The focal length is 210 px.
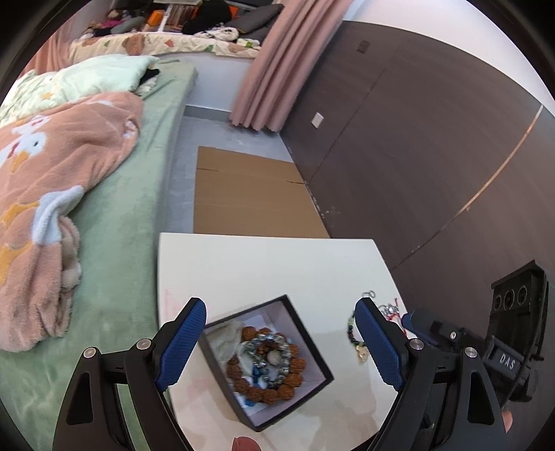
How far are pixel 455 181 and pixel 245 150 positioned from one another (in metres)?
1.213

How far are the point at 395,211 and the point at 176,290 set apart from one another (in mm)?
806

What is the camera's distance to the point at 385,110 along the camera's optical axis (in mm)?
750

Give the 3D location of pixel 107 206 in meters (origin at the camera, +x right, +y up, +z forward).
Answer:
(-0.264, 0.053, 0.247)

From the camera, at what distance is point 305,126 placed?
1.330 meters

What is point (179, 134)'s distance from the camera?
1.150m

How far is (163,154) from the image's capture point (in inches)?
15.04

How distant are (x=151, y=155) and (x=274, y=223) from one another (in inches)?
27.70

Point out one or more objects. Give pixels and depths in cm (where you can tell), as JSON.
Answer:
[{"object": "brown bead bracelet", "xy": [298, 367]}, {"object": "dark panelled wall", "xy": [416, 156], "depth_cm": 65.3}, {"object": "black box", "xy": [312, 350], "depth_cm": 20.6}, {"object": "grey bead bracelet", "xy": [251, 351]}, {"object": "white table", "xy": [260, 263], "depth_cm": 31.0}, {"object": "green sheet", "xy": [114, 243], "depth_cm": 22.6}]

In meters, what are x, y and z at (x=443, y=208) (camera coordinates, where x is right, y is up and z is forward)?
(0.565, 0.113, 0.569)

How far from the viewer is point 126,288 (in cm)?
20.5

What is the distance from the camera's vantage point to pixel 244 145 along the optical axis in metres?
1.355

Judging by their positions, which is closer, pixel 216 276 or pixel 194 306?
pixel 194 306

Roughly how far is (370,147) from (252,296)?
0.900m

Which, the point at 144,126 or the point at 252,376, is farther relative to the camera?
the point at 144,126

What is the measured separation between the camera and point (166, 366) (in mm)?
62

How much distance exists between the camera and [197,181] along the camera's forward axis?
97.2 centimetres

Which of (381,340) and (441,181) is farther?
(441,181)
